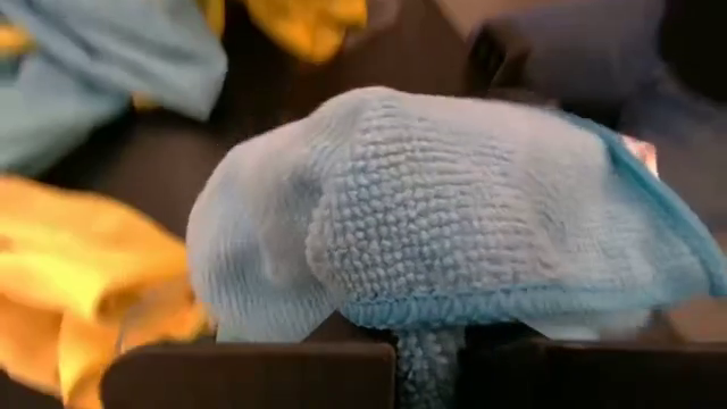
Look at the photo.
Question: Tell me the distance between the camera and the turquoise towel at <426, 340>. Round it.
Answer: Close to 6 centimetres.

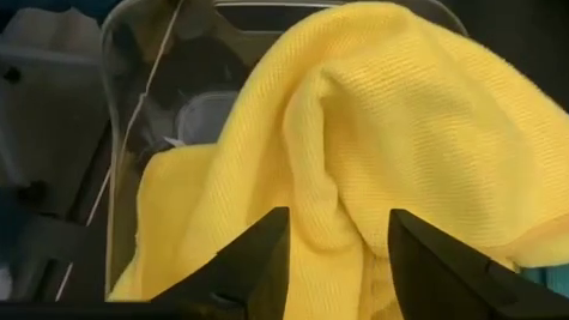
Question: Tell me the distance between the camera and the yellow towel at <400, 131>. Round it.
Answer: Close to 15 centimetres.

